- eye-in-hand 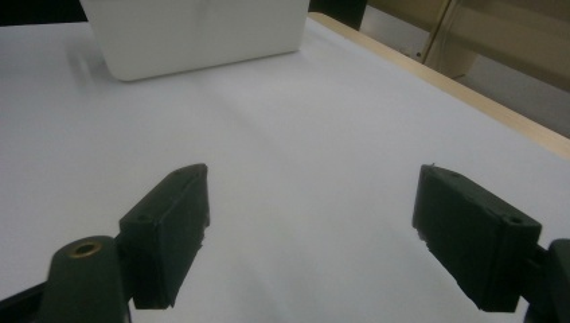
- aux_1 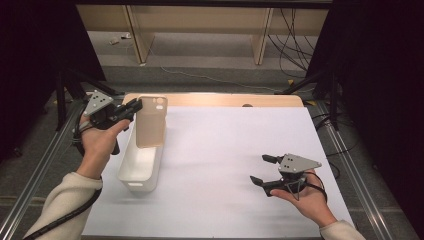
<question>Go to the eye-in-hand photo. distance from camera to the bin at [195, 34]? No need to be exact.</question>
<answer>about 33 centimetres</answer>
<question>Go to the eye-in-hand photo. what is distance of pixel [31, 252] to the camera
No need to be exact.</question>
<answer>about 18 centimetres</answer>
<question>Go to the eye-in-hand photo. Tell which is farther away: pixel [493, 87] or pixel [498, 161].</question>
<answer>pixel [493, 87]</answer>
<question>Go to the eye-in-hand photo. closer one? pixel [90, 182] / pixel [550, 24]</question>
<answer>pixel [90, 182]</answer>
